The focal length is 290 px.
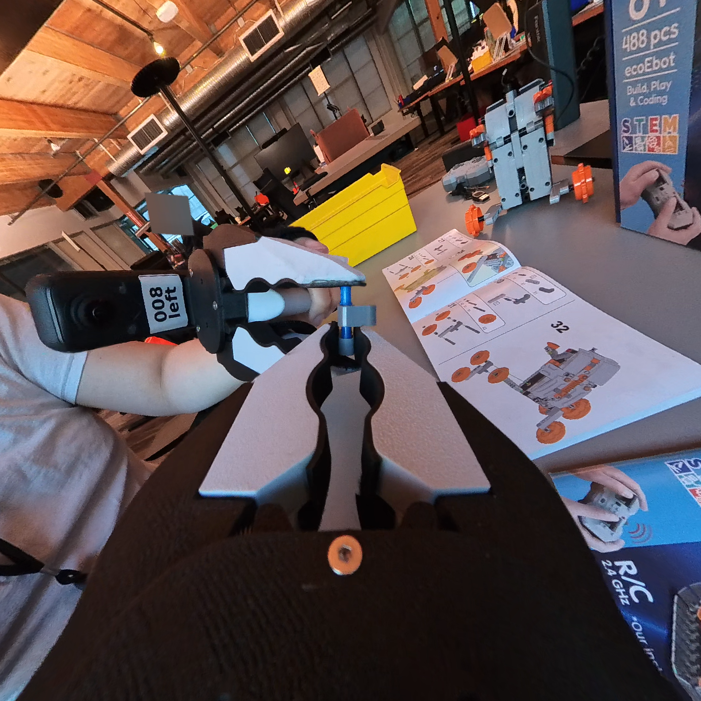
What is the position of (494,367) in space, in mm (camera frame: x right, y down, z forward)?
(110, 13, 226)

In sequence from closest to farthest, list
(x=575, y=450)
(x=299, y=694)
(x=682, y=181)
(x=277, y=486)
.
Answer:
1. (x=299, y=694)
2. (x=277, y=486)
3. (x=575, y=450)
4. (x=682, y=181)

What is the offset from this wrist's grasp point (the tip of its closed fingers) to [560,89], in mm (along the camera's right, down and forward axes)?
(354, -426, 341)

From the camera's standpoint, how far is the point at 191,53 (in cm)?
475.5

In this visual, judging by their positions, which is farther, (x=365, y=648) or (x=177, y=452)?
(x=177, y=452)

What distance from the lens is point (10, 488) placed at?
0.291 meters

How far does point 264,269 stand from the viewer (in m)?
0.151

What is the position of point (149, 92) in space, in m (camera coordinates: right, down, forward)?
(-1.554, -1.996, 2.279)

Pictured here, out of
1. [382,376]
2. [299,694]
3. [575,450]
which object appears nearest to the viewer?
[299,694]

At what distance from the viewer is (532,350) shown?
219 millimetres

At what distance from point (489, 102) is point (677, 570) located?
4.483 m

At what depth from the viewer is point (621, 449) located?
0.151m

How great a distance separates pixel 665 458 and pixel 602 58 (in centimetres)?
277.9

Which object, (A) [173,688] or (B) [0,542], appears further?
(B) [0,542]

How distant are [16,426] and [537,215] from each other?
62.8cm

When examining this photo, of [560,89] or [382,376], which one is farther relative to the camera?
[560,89]

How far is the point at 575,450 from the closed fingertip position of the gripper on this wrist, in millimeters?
142

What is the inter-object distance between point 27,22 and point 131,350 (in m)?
3.685

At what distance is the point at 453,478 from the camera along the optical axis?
6.7 cm

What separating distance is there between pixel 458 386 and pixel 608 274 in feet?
0.495

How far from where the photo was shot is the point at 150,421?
2552mm

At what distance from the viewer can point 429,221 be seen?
533 mm

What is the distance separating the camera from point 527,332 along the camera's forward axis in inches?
9.17

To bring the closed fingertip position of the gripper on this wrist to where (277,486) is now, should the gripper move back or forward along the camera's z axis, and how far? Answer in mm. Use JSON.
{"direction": "back", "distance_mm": 88}

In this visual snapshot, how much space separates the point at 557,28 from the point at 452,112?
17.419 feet

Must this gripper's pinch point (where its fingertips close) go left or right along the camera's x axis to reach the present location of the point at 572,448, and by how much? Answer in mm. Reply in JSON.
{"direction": "right", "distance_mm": 124}

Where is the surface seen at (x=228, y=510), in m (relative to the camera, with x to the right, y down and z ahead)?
(-0.025, 0.033, 0.061)
